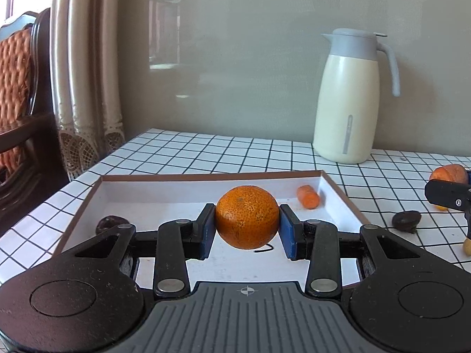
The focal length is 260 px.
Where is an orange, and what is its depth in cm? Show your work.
Location: (247, 212)
Opposite edges: (247, 185), (247, 249)
Apparent span = 249 - 185 = 64 px
True span ~ 3.5 cm
Distance = focal length * true span / apparent span = 260 * 3.5 / 64 = 14.2 cm
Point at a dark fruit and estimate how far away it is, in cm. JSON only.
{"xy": [405, 222], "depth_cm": 29.6}
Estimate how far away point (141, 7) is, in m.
0.60
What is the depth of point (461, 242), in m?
0.27
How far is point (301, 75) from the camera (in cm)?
59.7
